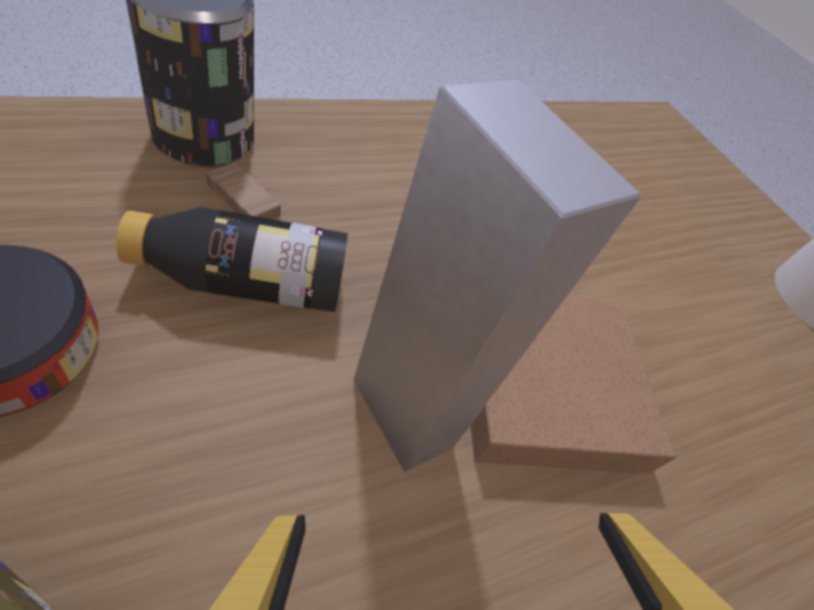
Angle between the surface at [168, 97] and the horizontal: 90°
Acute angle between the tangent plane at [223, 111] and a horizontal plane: 90°
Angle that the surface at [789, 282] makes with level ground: 90°
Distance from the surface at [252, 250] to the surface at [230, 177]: 108 millimeters
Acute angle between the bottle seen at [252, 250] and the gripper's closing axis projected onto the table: 2°
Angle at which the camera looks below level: 50°
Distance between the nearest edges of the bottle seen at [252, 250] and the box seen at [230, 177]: 25 millimeters
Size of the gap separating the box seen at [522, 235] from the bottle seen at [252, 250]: 38 millimeters
